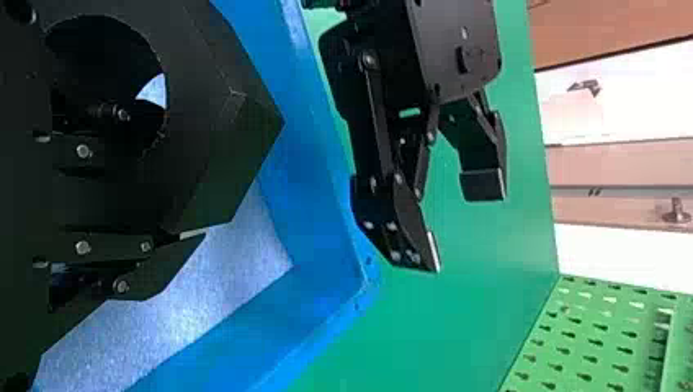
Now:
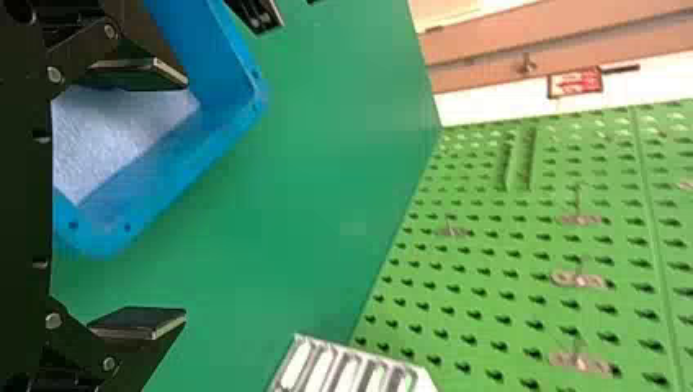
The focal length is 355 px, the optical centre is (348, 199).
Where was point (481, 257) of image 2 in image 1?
out of view
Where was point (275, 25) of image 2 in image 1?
[426, 269]
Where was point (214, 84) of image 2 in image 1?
[315, 254]
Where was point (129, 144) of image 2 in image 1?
[193, 321]
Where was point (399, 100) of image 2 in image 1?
[518, 245]
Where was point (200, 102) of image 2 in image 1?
[291, 262]
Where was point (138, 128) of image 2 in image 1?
[209, 299]
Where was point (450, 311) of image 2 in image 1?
out of view
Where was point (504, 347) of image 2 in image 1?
out of view
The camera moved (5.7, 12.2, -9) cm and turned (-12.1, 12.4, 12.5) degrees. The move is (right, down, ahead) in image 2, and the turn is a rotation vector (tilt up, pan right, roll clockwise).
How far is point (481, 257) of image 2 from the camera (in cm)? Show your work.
Same point in image 1: out of view, so can't triangulate
Depth by eye: about 72.5 cm
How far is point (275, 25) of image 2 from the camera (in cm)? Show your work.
Same point in image 1: (426, 269)
Lens distortion: small
Corrected for the turn = (426, 269) rotated by (12.1, -12.4, -12.5) degrees = (352, 183)
Parallax in y = 183 - 25 = 158 px
Pixels from centre = 183 - 199 = -16 px
Depth = (focal length * move down - pixels from centre * move ahead) / parallax = (355 * 12.2 - (-16) * (-9)) / 158 = (4331 - 144) / 158 = 4187 / 158 = 26.5 cm
